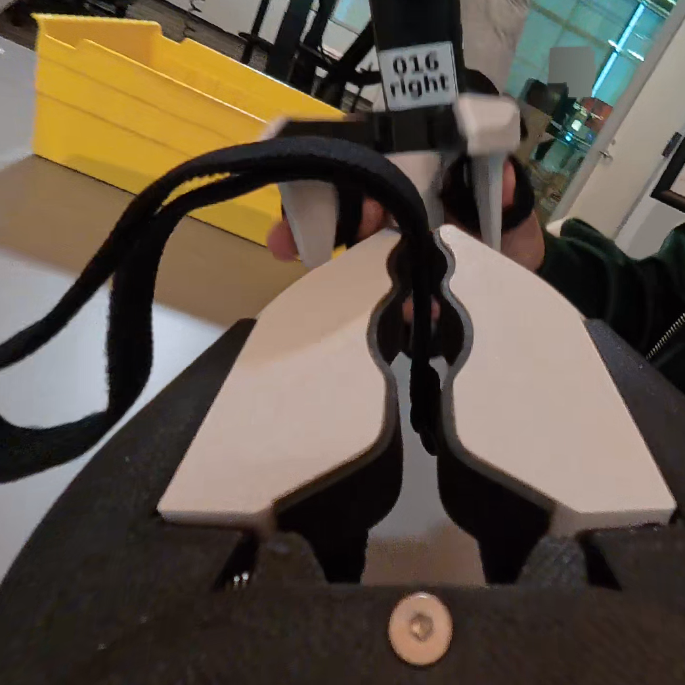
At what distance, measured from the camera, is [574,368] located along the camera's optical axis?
0.08 meters

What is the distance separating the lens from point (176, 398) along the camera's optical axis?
86mm

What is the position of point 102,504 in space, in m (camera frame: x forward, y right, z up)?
(0.074, -0.028, -0.019)

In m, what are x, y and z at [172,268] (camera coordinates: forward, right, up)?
(0.382, -0.112, 0.054)

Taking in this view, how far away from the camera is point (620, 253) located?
0.34m

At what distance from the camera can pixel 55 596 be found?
6.6 cm

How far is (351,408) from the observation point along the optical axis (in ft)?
0.26

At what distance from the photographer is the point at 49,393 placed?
0.26 meters

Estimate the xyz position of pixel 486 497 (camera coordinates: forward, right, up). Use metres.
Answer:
(0.070, 0.019, -0.020)

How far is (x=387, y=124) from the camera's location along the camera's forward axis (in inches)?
9.04

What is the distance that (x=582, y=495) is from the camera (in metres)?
0.07

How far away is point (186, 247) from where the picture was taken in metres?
0.41
